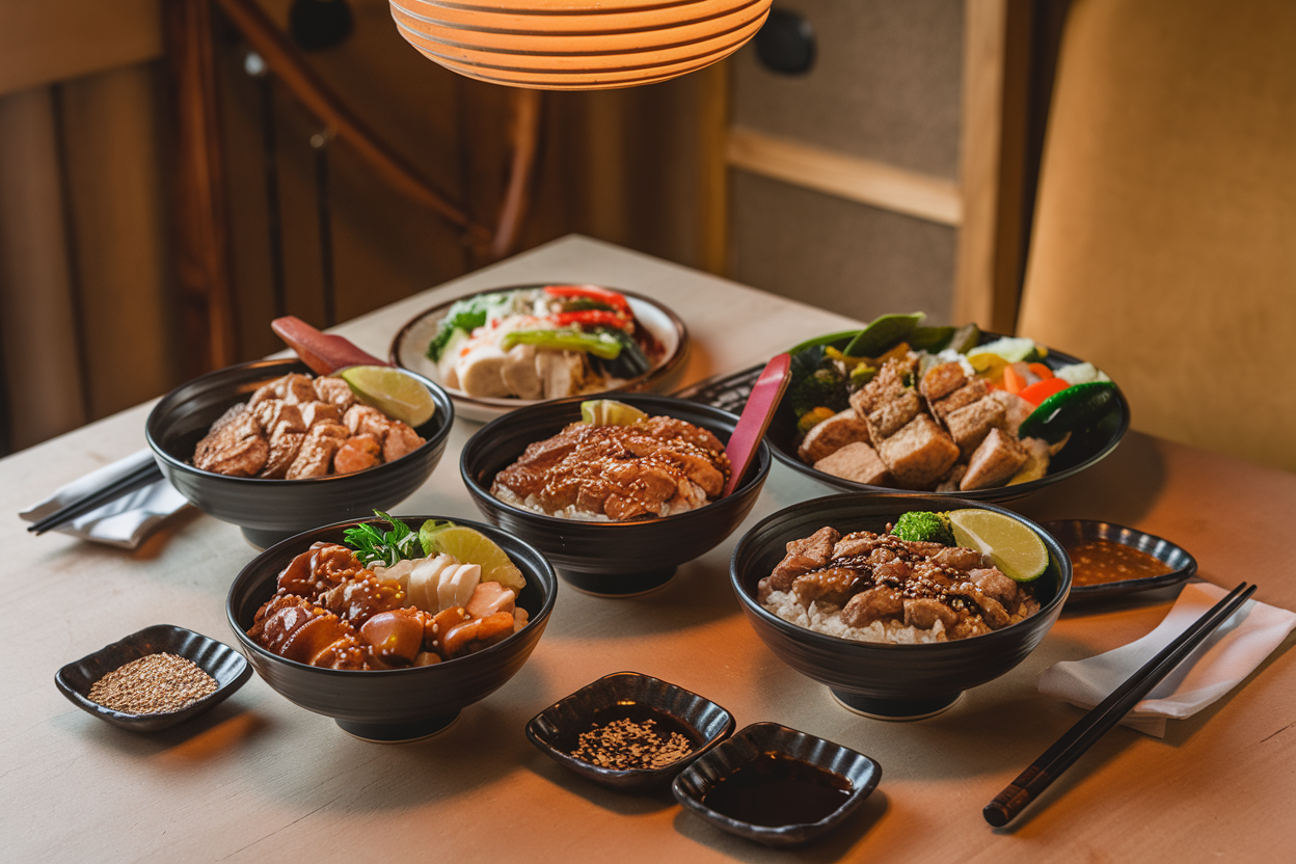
front-most of the tofu bowl @ (x=937, y=444), the black chopstick @ (x=1108, y=711) - The black chopstick.
front-most of the small square sauce dish @ (x=630, y=732), the black ceramic bowl @ (x=1059, y=465) - The small square sauce dish.
front-most of the small oval sauce bowl @ (x=778, y=785), the surface at (x=594, y=586) - The small oval sauce bowl @ (x=778, y=785).
the surface at (x=612, y=537) depth estimate - 85.8 centimetres.
